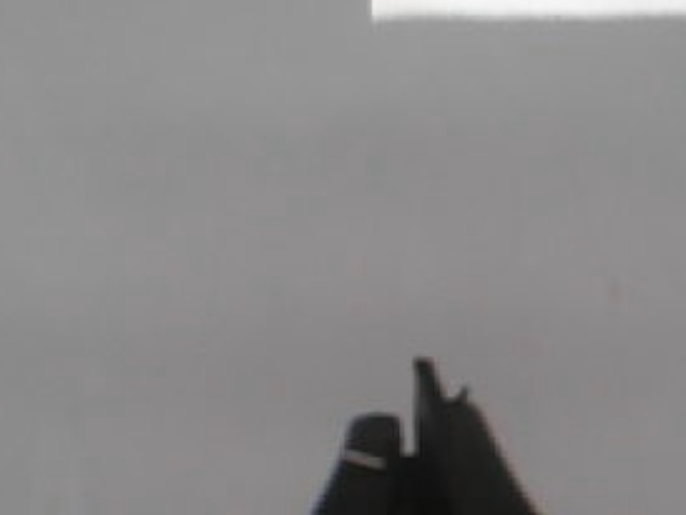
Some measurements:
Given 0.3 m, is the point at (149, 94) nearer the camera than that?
No.
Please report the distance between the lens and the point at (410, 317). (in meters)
Estimated at 0.392 m.
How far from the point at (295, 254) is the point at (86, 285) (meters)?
Somewhere around 0.068 m.
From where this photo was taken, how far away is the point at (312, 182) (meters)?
Depth: 0.389 m.
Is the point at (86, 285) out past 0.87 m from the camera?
No.
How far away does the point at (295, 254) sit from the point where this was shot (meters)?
Depth: 0.393 m.
